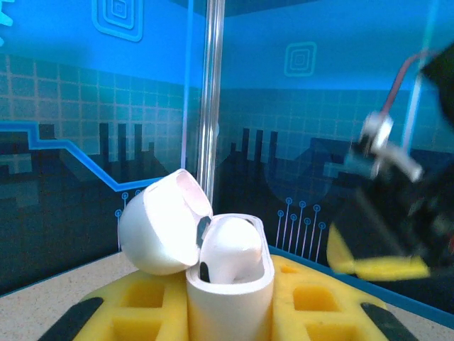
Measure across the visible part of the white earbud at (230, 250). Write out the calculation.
Actual size ≈ 1.5 cm
Edges: (201, 250), (262, 250)
Size in the image = 262 - 201 = 61 px
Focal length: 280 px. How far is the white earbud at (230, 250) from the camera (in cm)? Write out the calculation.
Distance from the camera = focal length * actual size / size in the image = 280 * 1.5 / 61 = 6.9 cm
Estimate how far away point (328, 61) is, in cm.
60.6
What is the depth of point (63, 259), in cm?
56.7
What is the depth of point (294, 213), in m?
0.70
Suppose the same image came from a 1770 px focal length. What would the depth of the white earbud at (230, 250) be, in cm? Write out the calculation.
Distance from the camera = focal length * actual size / size in the image = 1770 * 1.5 / 61 = 43.5 cm
